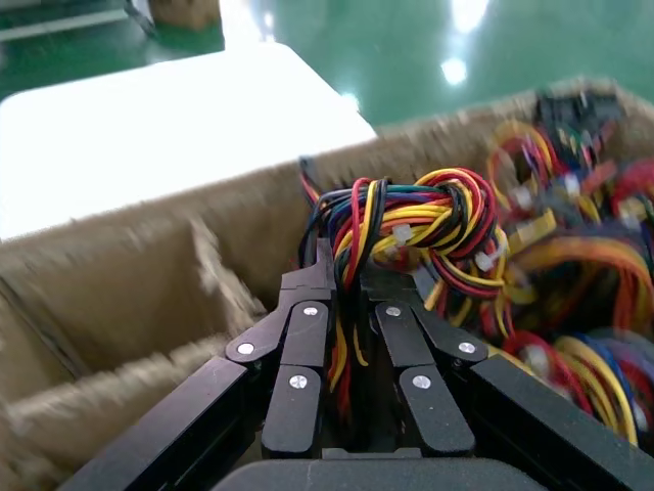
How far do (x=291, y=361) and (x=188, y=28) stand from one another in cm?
279.1

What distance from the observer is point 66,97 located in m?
0.780

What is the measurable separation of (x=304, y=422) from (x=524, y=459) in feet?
0.142

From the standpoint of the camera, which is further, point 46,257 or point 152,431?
point 46,257

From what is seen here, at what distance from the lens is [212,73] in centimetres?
86.1

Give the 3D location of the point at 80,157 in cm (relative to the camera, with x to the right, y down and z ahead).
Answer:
(-37.7, -13.5, 66.6)

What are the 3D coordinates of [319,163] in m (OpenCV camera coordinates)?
(-0.004, -0.041, 0.221)

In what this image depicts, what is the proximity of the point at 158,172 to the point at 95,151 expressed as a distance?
0.389 feet

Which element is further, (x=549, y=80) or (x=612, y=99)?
(x=549, y=80)

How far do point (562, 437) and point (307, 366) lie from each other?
0.047 meters

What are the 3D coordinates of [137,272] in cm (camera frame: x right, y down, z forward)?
(-9.2, 1.3, 21.2)

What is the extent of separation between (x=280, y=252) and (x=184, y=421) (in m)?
0.164

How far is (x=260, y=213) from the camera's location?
0.222 metres

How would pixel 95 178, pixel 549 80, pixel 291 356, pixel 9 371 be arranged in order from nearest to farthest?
pixel 291 356 → pixel 9 371 → pixel 95 178 → pixel 549 80

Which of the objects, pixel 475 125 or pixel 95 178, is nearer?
pixel 475 125

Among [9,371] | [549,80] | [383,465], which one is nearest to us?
[383,465]

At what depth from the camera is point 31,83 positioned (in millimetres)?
2031

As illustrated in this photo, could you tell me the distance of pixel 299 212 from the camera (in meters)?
0.229

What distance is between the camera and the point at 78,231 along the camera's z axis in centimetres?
19.5

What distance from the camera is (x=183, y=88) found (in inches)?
32.11

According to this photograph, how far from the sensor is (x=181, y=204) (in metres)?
0.206

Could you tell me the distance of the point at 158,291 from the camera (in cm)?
22.3

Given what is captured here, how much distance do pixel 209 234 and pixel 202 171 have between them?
47.7 centimetres
